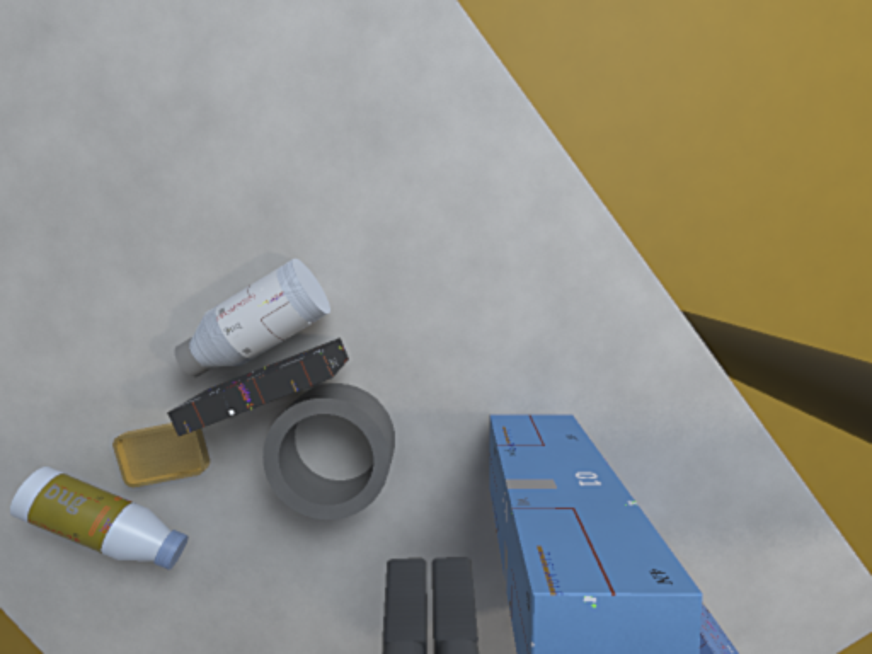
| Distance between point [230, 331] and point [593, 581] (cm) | 31 cm |
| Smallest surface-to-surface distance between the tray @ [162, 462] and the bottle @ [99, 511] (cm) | 1 cm |
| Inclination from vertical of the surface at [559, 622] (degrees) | 90° |
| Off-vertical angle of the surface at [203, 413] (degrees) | 90° |
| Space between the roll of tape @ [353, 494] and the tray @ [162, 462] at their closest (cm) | 7 cm |
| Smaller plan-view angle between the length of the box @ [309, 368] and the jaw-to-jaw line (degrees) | 21° |
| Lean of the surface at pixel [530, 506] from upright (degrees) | 0° |
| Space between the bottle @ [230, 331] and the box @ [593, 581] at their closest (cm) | 16 cm |
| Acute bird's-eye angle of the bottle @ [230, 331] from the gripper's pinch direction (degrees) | 30° |
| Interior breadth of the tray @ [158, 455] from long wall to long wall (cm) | 4 cm |
